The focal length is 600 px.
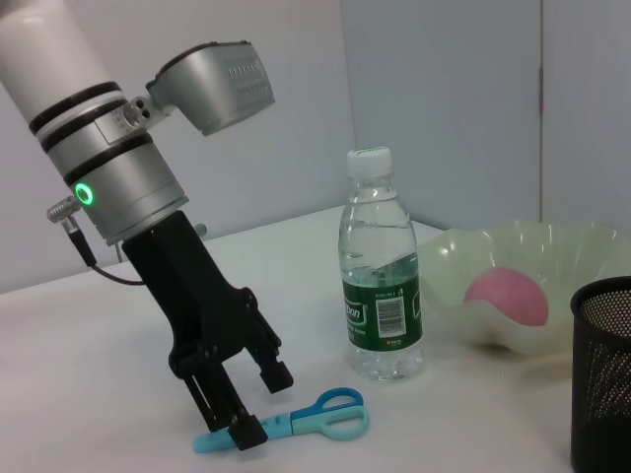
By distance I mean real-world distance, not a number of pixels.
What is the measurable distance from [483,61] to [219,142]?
0.39 m

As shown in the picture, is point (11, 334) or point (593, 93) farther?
point (11, 334)

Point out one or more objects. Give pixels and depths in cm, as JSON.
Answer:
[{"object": "scissors", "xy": [320, 416], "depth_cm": 41.9}, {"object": "bottle", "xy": [382, 296], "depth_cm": 44.4}, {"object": "pen holder", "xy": [603, 375], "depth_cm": 30.8}]

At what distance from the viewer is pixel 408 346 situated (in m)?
0.46

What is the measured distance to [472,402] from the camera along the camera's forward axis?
1.409 ft

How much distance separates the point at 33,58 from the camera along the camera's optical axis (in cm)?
32.4

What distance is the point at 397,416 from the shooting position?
0.42 metres

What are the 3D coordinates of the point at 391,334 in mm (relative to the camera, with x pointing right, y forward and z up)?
(53, 453, -73)

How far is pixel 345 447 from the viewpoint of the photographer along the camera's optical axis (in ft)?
1.30

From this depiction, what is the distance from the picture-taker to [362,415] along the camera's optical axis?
16.54 inches

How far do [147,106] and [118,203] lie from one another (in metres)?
0.06

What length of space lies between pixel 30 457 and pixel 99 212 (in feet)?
0.67

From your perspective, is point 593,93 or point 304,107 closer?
point 593,93

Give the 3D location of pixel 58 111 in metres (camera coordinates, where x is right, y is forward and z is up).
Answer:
(-0.145, 0.331, 0.069)

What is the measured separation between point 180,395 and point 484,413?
0.24 m

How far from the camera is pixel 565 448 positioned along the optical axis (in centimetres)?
37.3

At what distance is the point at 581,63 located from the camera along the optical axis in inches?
21.32

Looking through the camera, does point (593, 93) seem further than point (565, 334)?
Yes
